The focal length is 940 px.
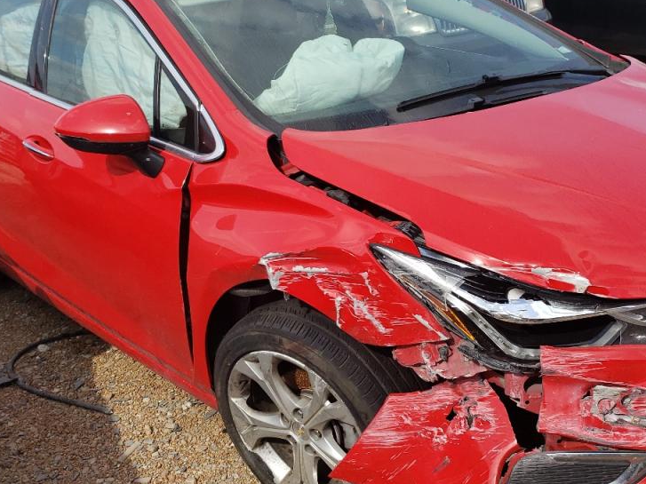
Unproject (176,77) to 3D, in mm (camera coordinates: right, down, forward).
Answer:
(-471, -529, 3025)

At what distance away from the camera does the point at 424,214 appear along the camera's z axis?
238 centimetres

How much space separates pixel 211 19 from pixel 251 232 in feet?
2.98

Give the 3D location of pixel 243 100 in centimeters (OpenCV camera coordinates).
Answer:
(-25, -44, 292)

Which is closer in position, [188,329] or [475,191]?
[475,191]

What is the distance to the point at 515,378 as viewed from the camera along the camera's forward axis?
2220 millimetres

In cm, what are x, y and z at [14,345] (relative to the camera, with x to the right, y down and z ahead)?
(-145, 48, 451)

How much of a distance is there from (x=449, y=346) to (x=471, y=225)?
31 cm

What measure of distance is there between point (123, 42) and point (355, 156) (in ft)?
3.79

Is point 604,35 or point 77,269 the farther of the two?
point 604,35

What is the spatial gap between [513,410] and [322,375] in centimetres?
55

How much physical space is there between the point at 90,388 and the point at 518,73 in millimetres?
2194

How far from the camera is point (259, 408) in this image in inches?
117

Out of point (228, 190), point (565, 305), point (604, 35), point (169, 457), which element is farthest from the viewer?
point (604, 35)

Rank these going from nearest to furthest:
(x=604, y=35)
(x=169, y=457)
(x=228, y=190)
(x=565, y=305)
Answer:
(x=565, y=305)
(x=228, y=190)
(x=169, y=457)
(x=604, y=35)

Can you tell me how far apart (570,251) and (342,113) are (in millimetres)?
992

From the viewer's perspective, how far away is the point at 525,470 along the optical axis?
7.15 ft

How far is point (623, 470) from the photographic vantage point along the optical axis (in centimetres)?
214

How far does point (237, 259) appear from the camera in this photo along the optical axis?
2.73 metres

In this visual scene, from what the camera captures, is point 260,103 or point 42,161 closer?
point 260,103

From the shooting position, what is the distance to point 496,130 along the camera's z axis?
276 cm

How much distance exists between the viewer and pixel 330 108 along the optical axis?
296 cm

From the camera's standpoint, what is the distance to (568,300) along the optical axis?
2181mm
